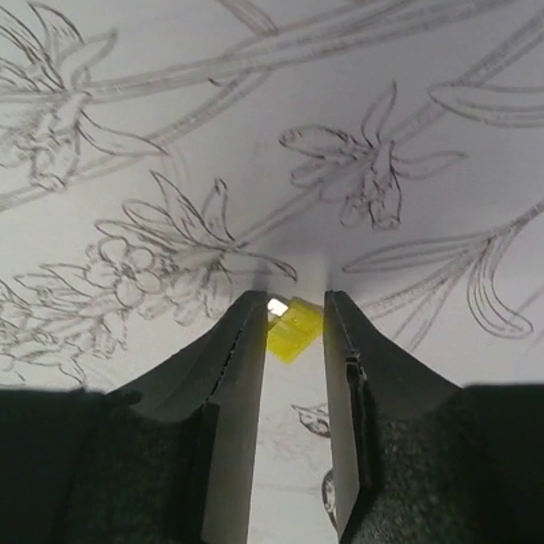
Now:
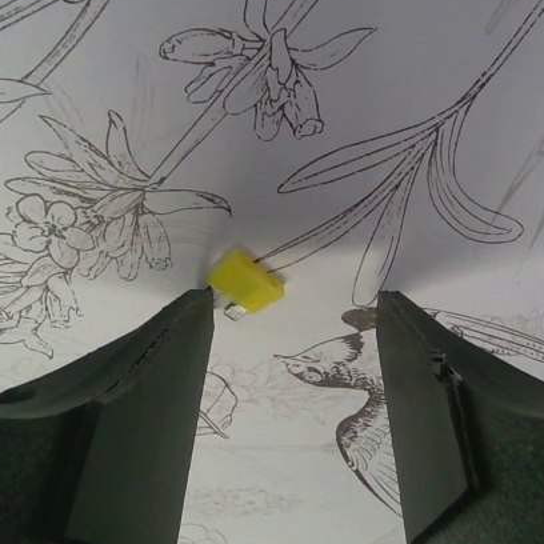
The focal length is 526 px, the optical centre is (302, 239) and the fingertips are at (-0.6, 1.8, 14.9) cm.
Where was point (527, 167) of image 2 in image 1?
out of view
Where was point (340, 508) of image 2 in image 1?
out of view
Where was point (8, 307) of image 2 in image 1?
[56, 332]
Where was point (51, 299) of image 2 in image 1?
[101, 331]
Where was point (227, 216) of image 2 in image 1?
[291, 284]
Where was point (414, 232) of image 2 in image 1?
[445, 320]
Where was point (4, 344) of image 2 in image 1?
[39, 365]
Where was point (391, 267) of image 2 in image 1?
[417, 346]
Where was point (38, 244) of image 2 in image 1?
[107, 281]
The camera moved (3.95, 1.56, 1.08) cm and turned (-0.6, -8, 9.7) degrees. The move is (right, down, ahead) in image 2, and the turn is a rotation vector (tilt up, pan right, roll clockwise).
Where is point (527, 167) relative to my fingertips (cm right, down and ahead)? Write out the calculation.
Match in image 1: out of view, so can't triangulate
Depth by eye: about 13.7 cm
Right of the camera = (x - centre x) * depth / focal length = (527 - 302) * 13.7 / 526 = 5.9 cm
Down from the camera = (y - centre y) * depth / focal length = (167 - 239) * 13.7 / 526 = -1.9 cm
Offset = (right, down, depth) - fingertips = (5.9, -1.9, 13.7) - (-0.6, 1.8, 14.9) = (6.5, -3.7, -1.2) cm
Between the fingers? no
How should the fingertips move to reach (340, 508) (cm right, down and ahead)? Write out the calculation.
Match in image 1: out of view, so can't triangulate
Depth by eye: about 21.3 cm
Right of the camera = (x - centre x) * depth / focal length = (340 - 302) * 21.3 / 526 = 1.5 cm
Down from the camera = (y - centre y) * depth / focal length = (508 - 239) * 21.3 / 526 = 10.9 cm
Offset = (right, down, depth) - fingertips = (1.5, 10.9, 21.3) - (-0.6, 1.8, 14.9) = (2.1, 9.1, 6.4) cm
Between the fingers? no
